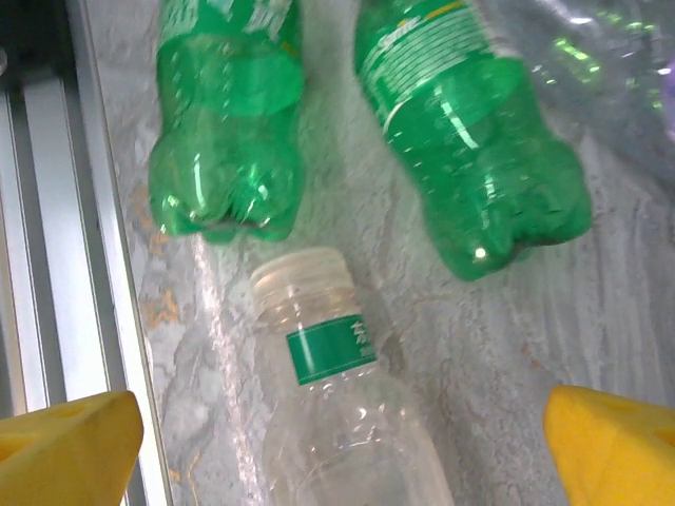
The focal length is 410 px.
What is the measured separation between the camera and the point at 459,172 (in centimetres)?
14.6

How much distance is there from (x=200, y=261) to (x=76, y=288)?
2.39 inches

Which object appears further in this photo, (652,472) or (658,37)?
(658,37)

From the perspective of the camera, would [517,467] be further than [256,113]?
Yes

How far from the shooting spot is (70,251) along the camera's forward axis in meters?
0.20

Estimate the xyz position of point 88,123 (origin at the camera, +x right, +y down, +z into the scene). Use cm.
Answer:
(-12.9, -6.7, 21.0)

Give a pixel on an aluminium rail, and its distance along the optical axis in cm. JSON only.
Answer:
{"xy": [41, 212], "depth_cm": 20.1}

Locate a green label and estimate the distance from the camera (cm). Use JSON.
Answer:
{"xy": [331, 349], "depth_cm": 14.6}

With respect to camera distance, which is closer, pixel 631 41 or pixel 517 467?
pixel 631 41

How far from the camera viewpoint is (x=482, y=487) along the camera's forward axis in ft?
0.57

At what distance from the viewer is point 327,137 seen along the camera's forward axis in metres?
0.20

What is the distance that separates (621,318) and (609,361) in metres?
0.02

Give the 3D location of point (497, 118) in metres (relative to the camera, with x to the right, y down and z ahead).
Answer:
(0.055, -0.046, 0.141)

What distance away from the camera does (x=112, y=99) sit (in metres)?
0.21

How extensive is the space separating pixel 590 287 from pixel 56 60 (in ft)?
0.94

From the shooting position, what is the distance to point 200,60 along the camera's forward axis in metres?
0.15

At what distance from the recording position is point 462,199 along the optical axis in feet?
0.48

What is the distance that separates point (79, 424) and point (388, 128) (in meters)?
0.14

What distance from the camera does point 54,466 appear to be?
6.8 cm
